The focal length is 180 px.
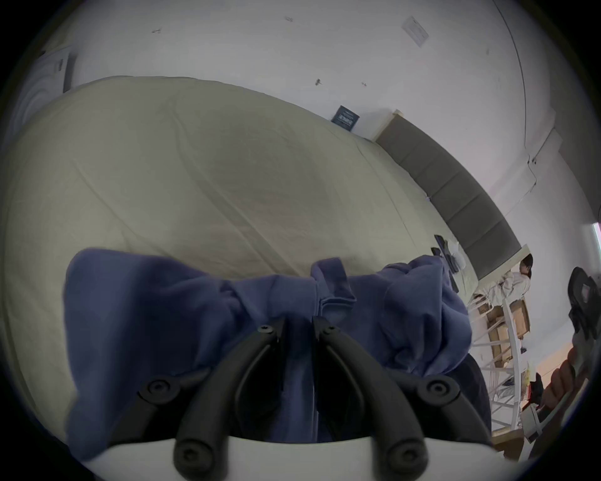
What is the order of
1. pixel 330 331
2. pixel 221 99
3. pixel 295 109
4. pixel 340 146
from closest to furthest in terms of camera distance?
pixel 330 331, pixel 221 99, pixel 340 146, pixel 295 109

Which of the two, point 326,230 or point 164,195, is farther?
point 326,230

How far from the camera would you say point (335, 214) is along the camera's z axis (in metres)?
0.27

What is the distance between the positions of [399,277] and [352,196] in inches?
8.84

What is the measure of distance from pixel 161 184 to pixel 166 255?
0.289ft

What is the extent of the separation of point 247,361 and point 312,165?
1.112ft

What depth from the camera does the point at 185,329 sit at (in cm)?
9.0

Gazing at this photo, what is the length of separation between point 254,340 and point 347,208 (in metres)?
0.27

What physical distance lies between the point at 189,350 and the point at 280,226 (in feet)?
0.49

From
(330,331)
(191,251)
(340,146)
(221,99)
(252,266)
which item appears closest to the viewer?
(330,331)

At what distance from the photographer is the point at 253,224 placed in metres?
0.18

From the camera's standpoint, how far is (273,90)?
29.64 inches

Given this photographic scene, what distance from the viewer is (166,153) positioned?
171 millimetres

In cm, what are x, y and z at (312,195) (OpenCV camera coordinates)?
(1.8, -7.1, 26.7)

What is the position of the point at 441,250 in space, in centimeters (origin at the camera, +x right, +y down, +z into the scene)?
(48.1, 3.1, 48.7)

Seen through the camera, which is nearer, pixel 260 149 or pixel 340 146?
pixel 260 149

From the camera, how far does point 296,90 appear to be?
2.586ft

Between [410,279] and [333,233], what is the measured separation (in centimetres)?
11.8

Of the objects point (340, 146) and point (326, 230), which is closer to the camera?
point (326, 230)

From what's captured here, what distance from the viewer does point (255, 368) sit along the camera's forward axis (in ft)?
0.20

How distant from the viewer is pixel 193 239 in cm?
13.7

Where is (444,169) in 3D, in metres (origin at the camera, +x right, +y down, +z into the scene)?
(0.758, -0.378, 0.691)

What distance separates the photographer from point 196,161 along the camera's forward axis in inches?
7.45
